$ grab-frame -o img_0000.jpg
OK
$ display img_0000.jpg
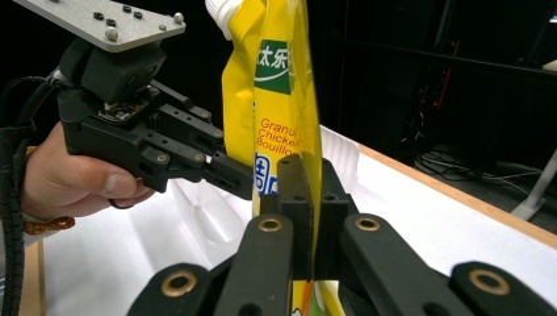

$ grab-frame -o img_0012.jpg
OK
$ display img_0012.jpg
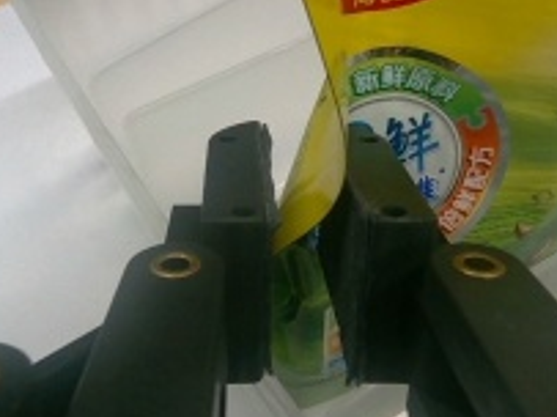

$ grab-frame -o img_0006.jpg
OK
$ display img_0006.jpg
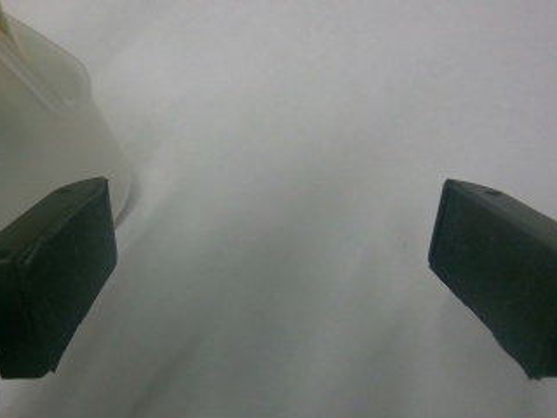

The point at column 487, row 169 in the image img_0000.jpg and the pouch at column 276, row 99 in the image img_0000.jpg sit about 2000 millimeters from each other.
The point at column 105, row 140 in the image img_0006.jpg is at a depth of 151 millimeters.
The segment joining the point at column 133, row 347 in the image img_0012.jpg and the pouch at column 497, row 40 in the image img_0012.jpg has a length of 64 millimeters.
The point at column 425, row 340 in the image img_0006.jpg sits 111 millimeters from the camera.
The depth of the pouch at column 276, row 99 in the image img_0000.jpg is 106 millimeters.
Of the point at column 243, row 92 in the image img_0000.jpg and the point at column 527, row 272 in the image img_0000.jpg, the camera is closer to the point at column 243, row 92 in the image img_0000.jpg.
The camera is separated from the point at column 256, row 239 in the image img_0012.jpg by 85 millimeters.
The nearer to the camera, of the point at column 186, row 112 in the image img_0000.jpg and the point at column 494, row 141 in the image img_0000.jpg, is the point at column 186, row 112 in the image img_0000.jpg.
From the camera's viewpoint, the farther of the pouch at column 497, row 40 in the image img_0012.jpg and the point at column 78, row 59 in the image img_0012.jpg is the point at column 78, row 59 in the image img_0012.jpg.
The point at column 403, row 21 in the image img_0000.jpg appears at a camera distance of 1390 millimeters.
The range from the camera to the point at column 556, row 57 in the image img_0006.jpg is 159 millimeters.
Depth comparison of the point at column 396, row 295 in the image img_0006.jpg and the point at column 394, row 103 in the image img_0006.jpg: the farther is the point at column 394, row 103 in the image img_0006.jpg.
